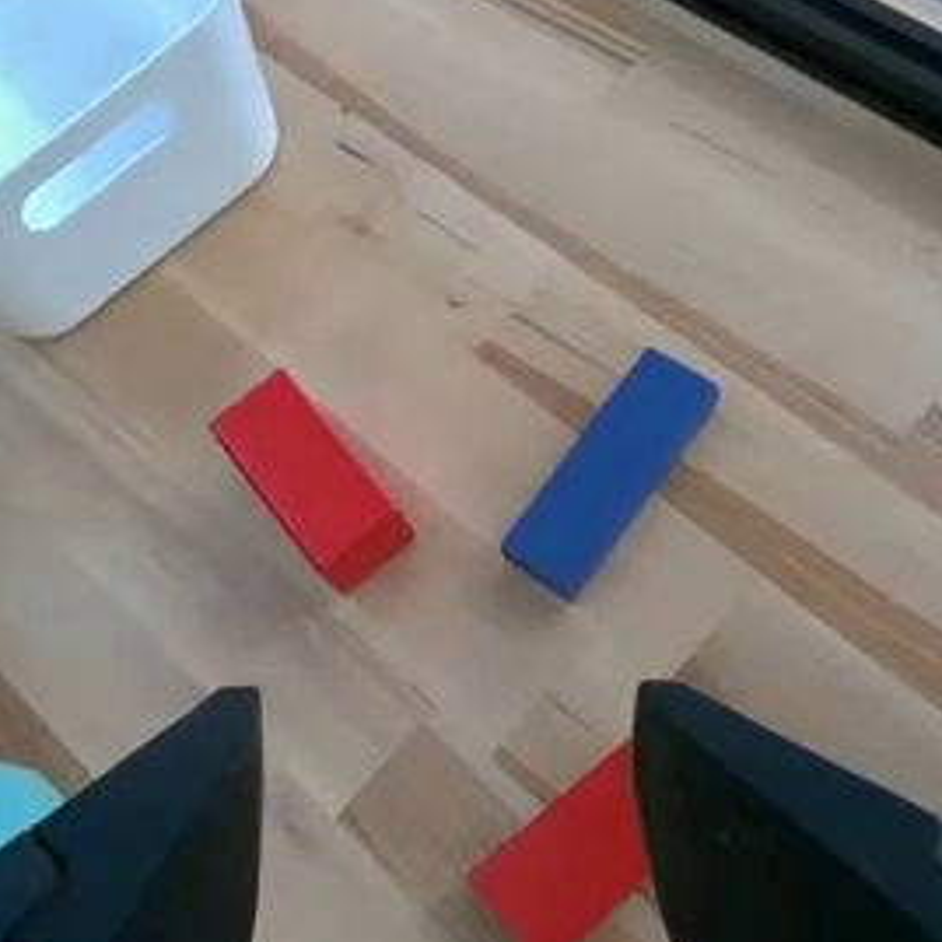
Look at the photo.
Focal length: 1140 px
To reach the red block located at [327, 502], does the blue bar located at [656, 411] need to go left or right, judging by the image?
left
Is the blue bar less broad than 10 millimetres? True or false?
false
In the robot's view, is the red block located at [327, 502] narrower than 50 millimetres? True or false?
true
